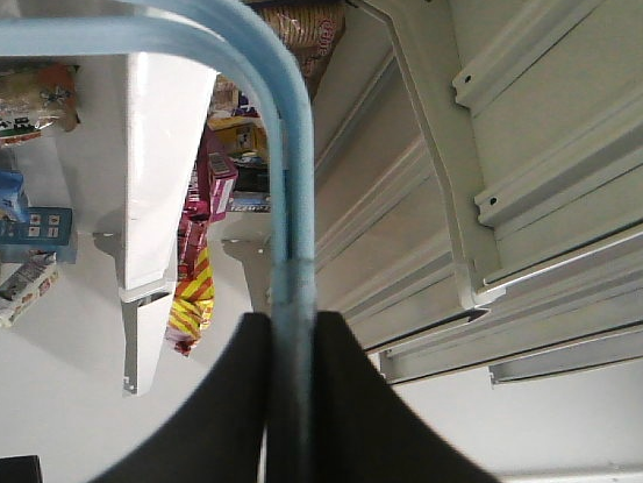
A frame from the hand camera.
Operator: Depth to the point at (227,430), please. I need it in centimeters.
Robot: 7.6 centimeters
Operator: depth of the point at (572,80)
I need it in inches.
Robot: 16.4 inches
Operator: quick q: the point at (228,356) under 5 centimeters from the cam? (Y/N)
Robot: N
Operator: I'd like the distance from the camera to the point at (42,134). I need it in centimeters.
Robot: 79.1 centimeters
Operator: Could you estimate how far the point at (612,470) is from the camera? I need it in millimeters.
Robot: 1637 millimeters
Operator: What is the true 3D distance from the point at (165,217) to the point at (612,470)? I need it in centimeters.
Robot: 171.0 centimeters
